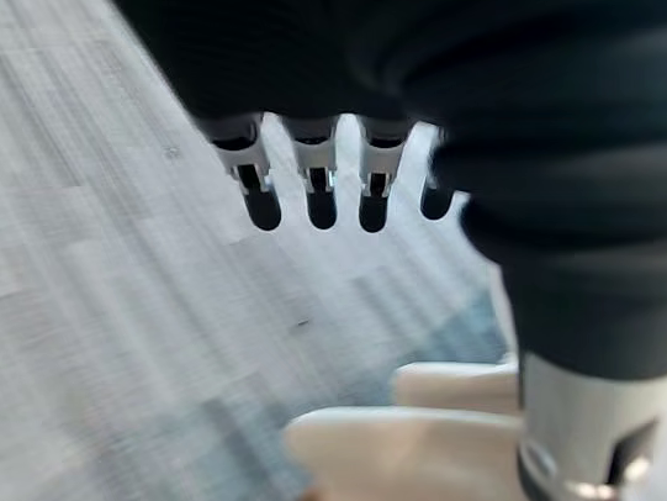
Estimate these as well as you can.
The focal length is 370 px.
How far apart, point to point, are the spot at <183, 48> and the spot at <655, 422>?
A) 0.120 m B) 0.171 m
A)

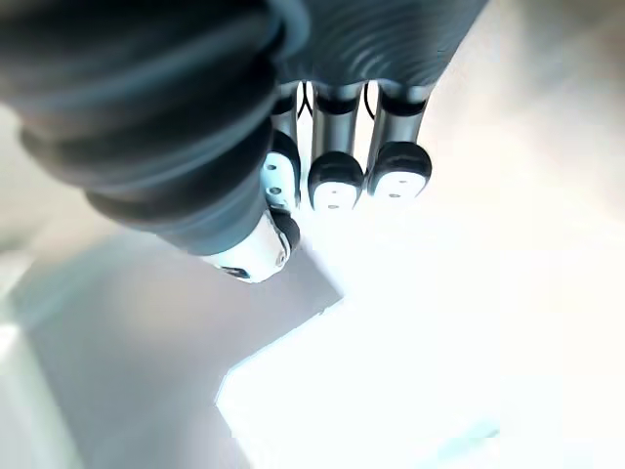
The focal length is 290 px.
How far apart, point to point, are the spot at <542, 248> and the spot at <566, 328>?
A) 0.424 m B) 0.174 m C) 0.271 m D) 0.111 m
D)

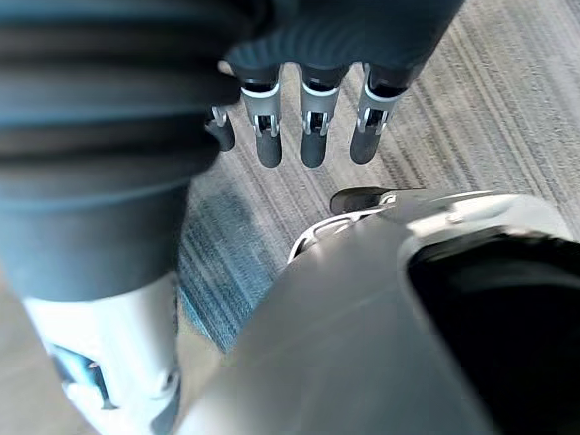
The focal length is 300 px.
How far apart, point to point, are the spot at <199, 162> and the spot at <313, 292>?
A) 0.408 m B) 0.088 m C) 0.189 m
B)

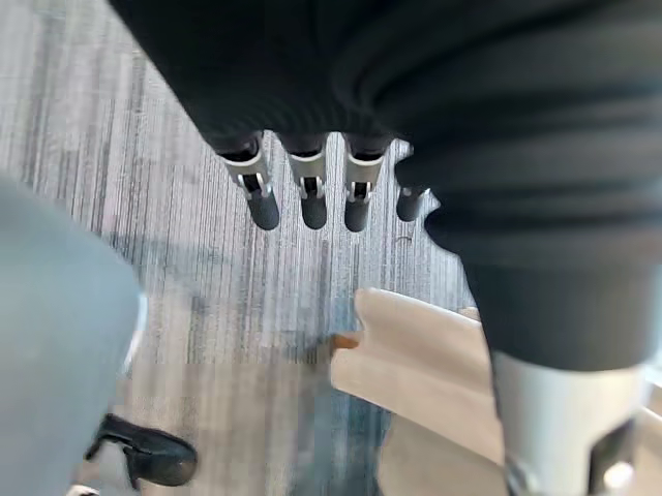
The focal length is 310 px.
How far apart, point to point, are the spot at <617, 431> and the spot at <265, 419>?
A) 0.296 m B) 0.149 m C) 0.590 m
C)

